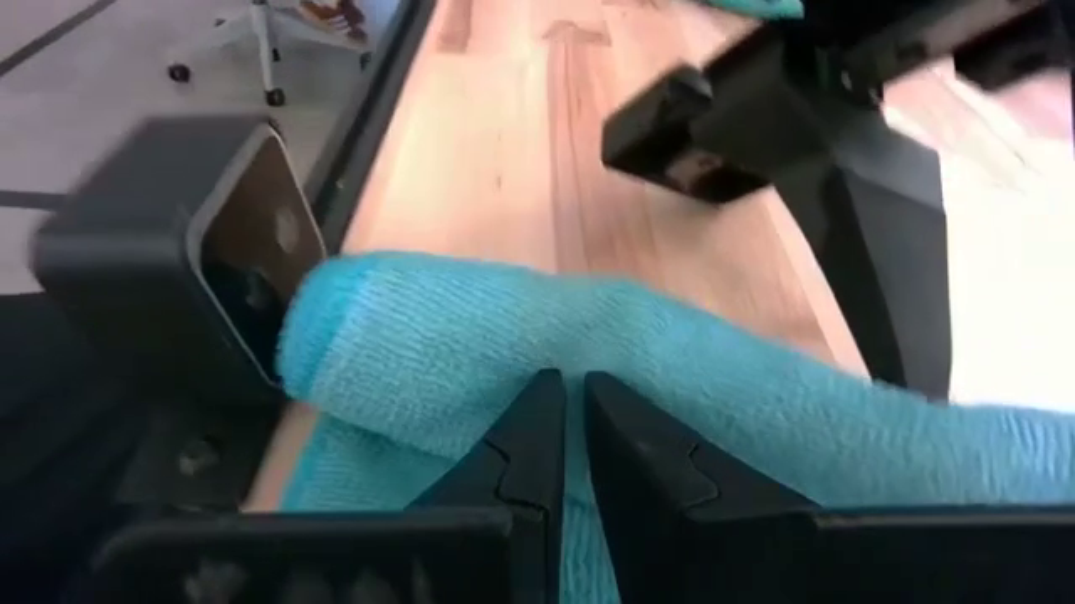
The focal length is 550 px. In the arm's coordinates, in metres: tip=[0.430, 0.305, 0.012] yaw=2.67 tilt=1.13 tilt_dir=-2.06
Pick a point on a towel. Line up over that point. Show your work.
Towel: pixel (363, 328)
Going straight down, the gripper lands at: (588, 392)
Offset right in the image ≈ -0.043 m
Offset up in the image ≈ 0.006 m
Image right, in the arm's axes = (cos(yaw), sin(yaw)) = (cos(2.67), sin(2.67)) = (-0.891, 0.454)
Image up, in the arm's axes = (-sin(yaw), cos(yaw)) = (-0.454, -0.891)
Move = offset right × image right + offset up × image up = -0.043 × (-0.891, 0.454) + 0.006 × (-0.454, -0.891) = (0.036, -0.025) m
New position = tip + move = (0.430, 0.305) + (0.036, -0.025) = (0.466, 0.280) m
Length of the move = √(0.036² + (-0.025)²) = 0.044 m
Lined up to begin with (within 0.02 m)? 0.044 ≥ 0.02, so no
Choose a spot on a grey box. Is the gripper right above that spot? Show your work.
Grey box: pixel (185, 252)
Going straight down, the gripper lands at: (588, 392)
Offset right in the image ≈ -0.068 m
Offset up in the image ≈ 0.003 m
Image right, in the arm's axes = (cos(yaw), sin(yaw)) = (cos(2.67), sin(2.67)) = (-0.891, 0.454)
Image up, in the arm's axes = (-sin(yaw), cos(yaw)) = (-0.454, -0.891)
Move = offset right × image right + offset up × image up = -0.068 × (-0.891, 0.454) + 0.003 × (-0.454, -0.891) = (0.059, -0.034) m
New position = tip + move = (0.430, 0.305) + (0.059, -0.034) = (0.489, 0.271) m
Length of the move = √(0.059² + (-0.034)²) = 0.068 m
Lined up (within 0.02 m)? 0.068 ≥ 0.02, so no
